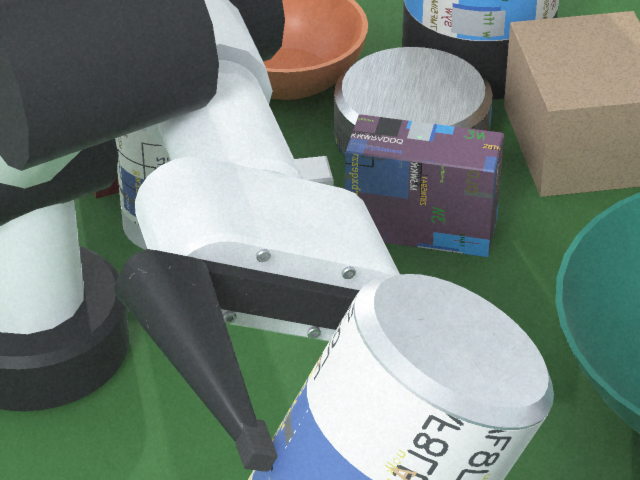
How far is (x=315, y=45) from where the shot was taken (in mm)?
1069

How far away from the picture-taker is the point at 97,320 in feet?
2.788

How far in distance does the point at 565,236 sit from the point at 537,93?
0.076m

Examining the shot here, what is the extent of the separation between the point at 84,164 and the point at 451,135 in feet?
0.702

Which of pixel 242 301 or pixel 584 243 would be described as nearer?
pixel 242 301

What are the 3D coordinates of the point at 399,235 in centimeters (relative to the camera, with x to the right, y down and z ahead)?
(4.0, -0.2, 93.9)

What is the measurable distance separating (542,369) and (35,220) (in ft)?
1.055

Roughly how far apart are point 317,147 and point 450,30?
9.8 cm

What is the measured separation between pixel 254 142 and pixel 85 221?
30.7 cm

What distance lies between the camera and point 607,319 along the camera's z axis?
86.8 cm

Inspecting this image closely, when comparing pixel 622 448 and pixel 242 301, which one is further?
pixel 622 448

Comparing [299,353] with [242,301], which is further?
[299,353]

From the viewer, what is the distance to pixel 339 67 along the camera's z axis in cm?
101.1

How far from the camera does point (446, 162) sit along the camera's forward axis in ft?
2.970

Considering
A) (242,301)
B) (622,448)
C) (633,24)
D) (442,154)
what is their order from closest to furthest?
(242,301) → (622,448) → (442,154) → (633,24)

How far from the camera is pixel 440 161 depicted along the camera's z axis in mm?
906

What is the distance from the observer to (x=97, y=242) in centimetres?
94.6

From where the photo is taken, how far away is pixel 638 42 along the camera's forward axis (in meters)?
0.982

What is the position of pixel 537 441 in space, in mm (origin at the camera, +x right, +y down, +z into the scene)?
(99, 92, 839)

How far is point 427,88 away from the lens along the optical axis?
38.93 inches

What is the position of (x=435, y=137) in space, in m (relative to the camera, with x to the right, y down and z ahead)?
(0.058, -0.051, 0.921)

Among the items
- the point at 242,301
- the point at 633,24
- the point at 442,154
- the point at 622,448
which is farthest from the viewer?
the point at 633,24

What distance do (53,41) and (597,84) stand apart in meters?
0.398
